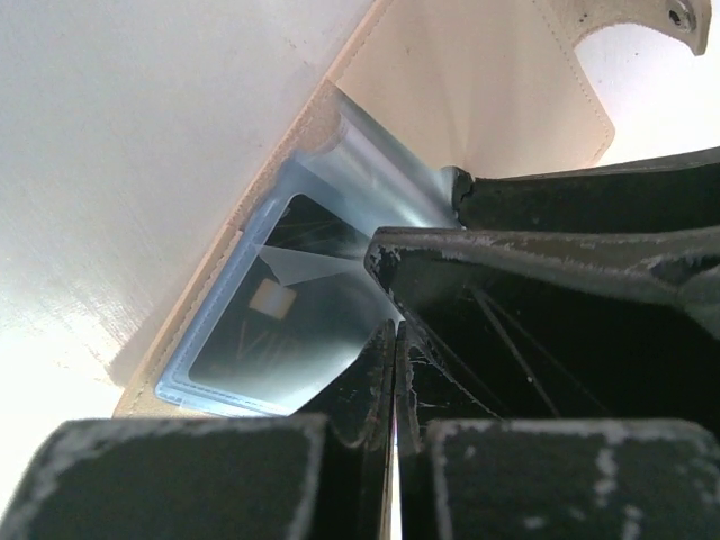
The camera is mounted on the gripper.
Measured in 3D, the distance from pixel (197,275) to pixel (493,303) is 7.5 cm.
The z-distance from the camera to pixel (493,303) is 9.3 cm.
In this image, the depth of pixel (683,57) is roughly 17.7 cm.
The photo places pixel (380,408) at a depth of 8.2 cm.
Between pixel (401,98) and pixel (650,172), the greater distance from the camera belongs to pixel (401,98).
The actual distance between pixel (683,57) and pixel (623,309) is close to 16.3 cm.
From pixel (650,172) to pixel (401,98) it is 6.6 cm.
